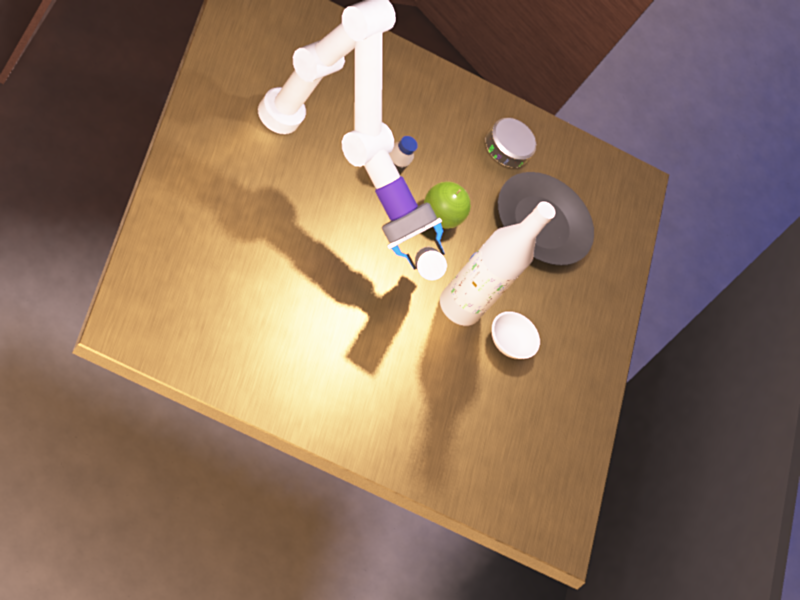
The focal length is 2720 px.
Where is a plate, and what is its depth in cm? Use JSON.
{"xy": [562, 230], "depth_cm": 466.7}
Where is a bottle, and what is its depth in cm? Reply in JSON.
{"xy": [493, 268], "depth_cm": 433.9}
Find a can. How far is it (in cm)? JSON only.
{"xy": [510, 142], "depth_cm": 467.6}
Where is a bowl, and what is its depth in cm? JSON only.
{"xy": [515, 335], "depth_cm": 449.9}
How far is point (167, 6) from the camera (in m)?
5.440
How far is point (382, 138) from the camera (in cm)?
433.5
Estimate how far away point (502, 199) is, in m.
4.625
